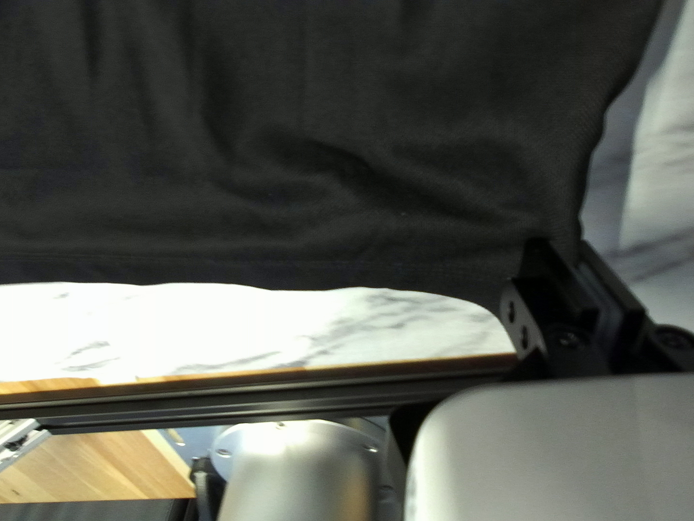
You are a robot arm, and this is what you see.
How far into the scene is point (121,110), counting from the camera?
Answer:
approximately 17.6 cm
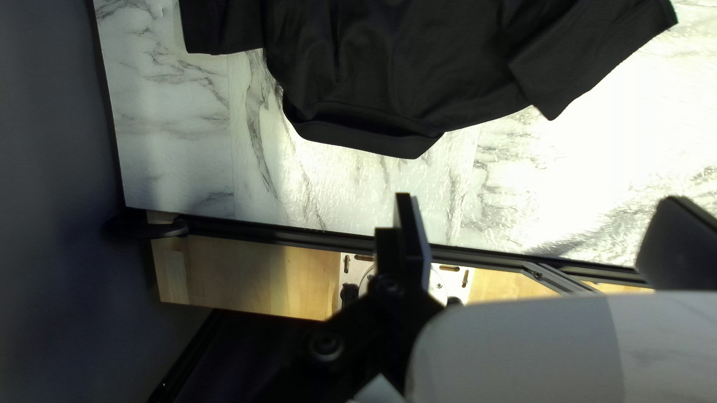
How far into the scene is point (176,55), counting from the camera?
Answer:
approximately 48.2 cm
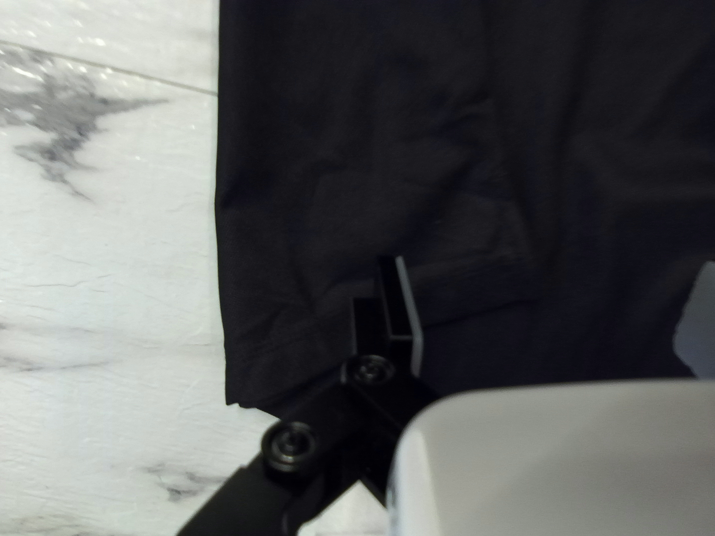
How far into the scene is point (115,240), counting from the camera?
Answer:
approximately 21.8 cm
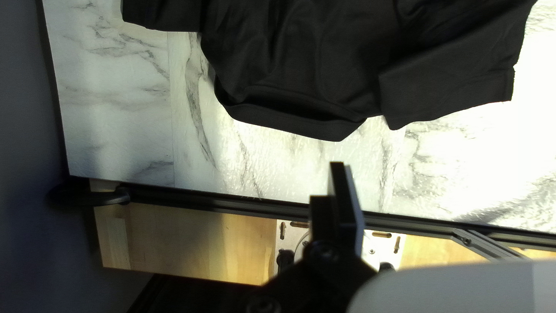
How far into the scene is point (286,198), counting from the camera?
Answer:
approximately 55.2 cm
